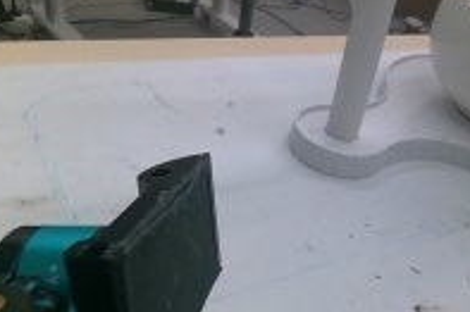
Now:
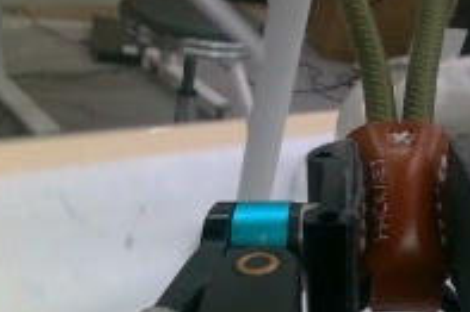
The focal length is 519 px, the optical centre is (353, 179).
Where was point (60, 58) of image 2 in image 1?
[116, 5]
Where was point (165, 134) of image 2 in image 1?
[250, 42]
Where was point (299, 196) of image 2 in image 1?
[390, 102]
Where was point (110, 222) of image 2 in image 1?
[201, 113]
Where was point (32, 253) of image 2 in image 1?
[126, 134]
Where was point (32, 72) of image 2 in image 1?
[88, 19]
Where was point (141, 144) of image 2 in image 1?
[223, 47]
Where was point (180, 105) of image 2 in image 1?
hidden
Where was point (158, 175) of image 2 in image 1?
[243, 74]
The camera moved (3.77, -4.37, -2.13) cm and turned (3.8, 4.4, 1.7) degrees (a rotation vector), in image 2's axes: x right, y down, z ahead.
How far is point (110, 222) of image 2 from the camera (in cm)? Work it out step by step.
Same point in image 1: (201, 113)
Lens distortion: small
With the camera's turn undone = (201, 113) rotated by (-3.8, -4.4, -1.7) degrees = (156, 152)
Disparity in y = 152 - 222 = -70 px
Pixels from centre = 152 - 179 = -27 px
Depth = (focal length · move down - pixels from centre · move ahead) / disparity = (519 · (-4.37) - (-27) · (-2.13)) / (-70) = (-2268.03 - 57.51) / (-70) = -2325.54 / (-70) = 33.2 cm
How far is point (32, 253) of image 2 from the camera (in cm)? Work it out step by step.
Same point in image 1: (126, 134)
Lens distortion: small
With the camera's turn undone = (126, 134) rotated by (-3.8, -4.4, -1.7) degrees = (77, 175)
Disparity in y = 175 - 253 = -78 px
Pixels from centre = 175 - 179 = -4 px
Depth = (focal length · move down - pixels from centre · move ahead) / disparity = (519 · (-4.37) - (-4) · (-2.13)) / (-78) = (-2268.03 - 8.52) / (-78) = -2276.55 / (-78) = 29.2 cm
